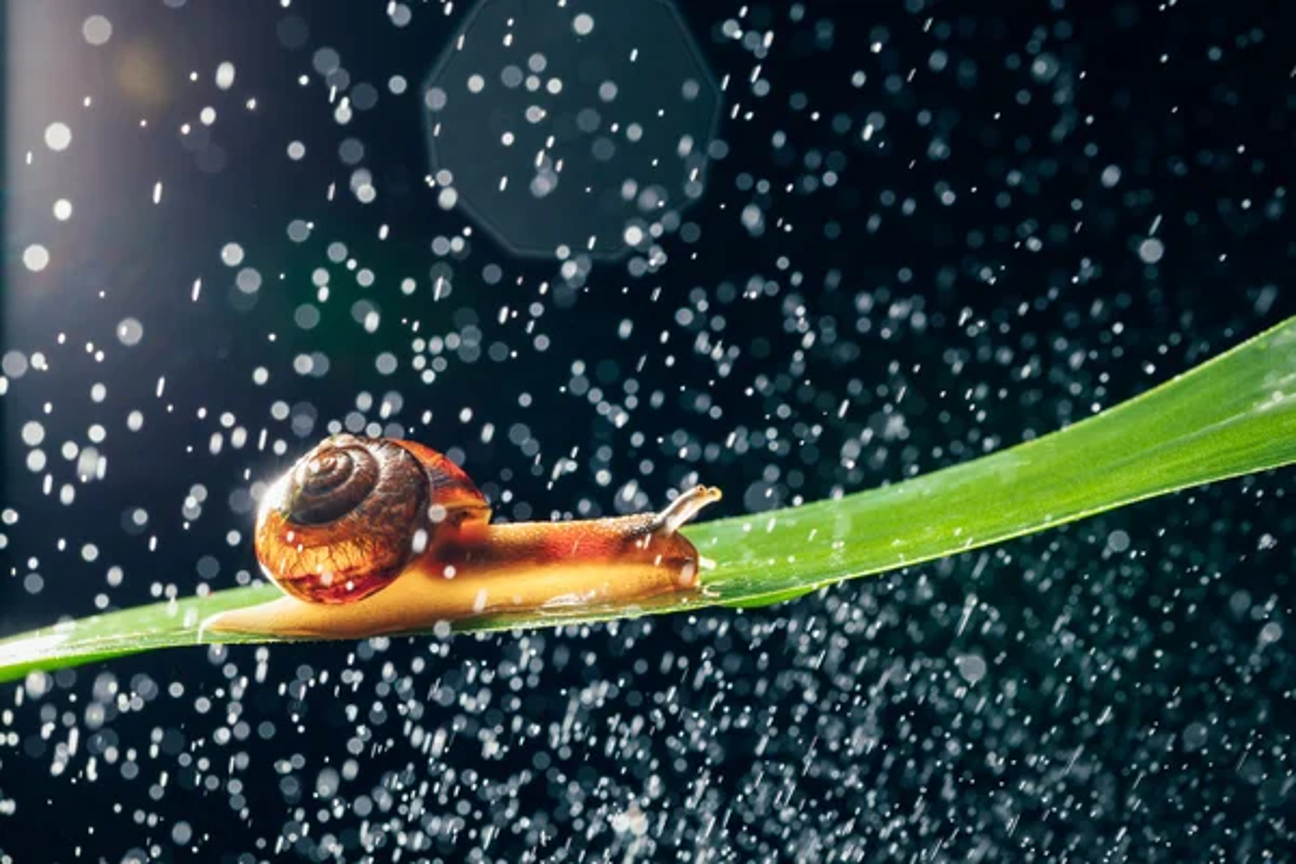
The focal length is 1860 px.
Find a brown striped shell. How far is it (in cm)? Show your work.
Location: (359, 515)
Edge pixels: (258, 556), (467, 476)
Size in the image = √((467 − 258)² + (556 − 476)²) = 224 px
Physical size ≈ 1.9 cm
Distance = focal length × physical size ÷ size in the image = 1860 × 1.9 ÷ 224 = 15.8 cm
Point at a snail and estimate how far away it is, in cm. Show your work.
Location: (437, 547)
Edge pixels: (255, 543), (696, 551)
Size in the image = √((696 − 255)² + (551 − 543)²) = 441 px
Physical size ≈ 3.7 cm
Distance = focal length × physical size ÷ size in the image = 1860 × 3.7 ÷ 441 = 15.6 cm
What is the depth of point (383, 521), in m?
0.16
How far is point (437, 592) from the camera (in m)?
0.16
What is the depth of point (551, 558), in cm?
16.2
